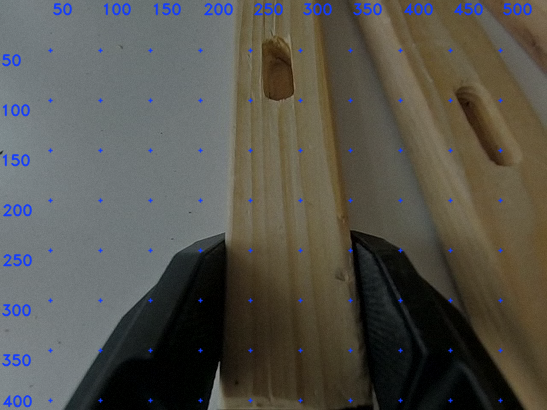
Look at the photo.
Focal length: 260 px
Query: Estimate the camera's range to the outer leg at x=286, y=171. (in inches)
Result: From the viewpoint of this photo, the outer leg at x=286, y=171 is 3.5 inches away.
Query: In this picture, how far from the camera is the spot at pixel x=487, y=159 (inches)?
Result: The spot at pixel x=487, y=159 sits 3.4 inches from the camera.
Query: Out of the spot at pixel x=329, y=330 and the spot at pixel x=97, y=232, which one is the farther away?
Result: Of the spot at pixel x=329, y=330 and the spot at pixel x=97, y=232, the camera is farther from the spot at pixel x=97, y=232.
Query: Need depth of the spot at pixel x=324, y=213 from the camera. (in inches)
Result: The spot at pixel x=324, y=213 has a depth from the camera of 3.3 inches.
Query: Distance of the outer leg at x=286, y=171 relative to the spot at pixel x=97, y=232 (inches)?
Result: Measured in 3D, the distance from the spot at pixel x=97, y=232 to the outer leg at x=286, y=171 is 3.0 inches.
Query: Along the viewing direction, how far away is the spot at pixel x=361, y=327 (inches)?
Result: Judging by eye, the spot at pixel x=361, y=327 is 2.8 inches from the camera.
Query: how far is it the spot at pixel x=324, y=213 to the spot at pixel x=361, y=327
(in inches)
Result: The spot at pixel x=324, y=213 and the spot at pixel x=361, y=327 sit about 1.4 inches from each other.
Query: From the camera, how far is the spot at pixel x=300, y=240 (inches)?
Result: From the viewpoint of this photo, the spot at pixel x=300, y=240 is 3.2 inches away.
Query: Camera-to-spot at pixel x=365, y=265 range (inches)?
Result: From where the picture was taken, the spot at pixel x=365, y=265 is about 2.9 inches away.
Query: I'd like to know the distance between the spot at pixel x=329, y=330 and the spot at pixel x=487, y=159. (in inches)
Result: The distance separating the spot at pixel x=329, y=330 and the spot at pixel x=487, y=159 is roughly 3.0 inches.
